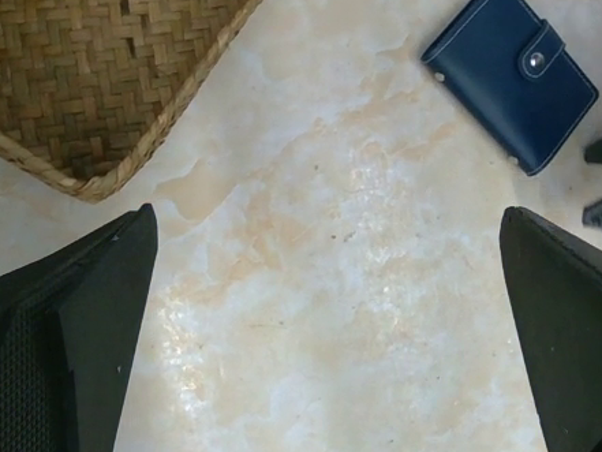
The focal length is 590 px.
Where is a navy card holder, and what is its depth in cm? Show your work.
Pixel: (498, 60)
Edge pixels: (460, 16), (570, 133)
Apparent size = √((570 − 460)² + (133 − 16)²) = 161 px
Actual size ≈ 10.6 cm
Distance = focal length × actual size ÷ apparent size = 590 × 10.6 ÷ 161 = 38.8 cm
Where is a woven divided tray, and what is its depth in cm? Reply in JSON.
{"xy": [62, 37], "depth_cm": 29.9}
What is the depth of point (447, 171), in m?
0.367
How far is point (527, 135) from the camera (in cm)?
36.9
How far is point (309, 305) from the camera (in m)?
0.333
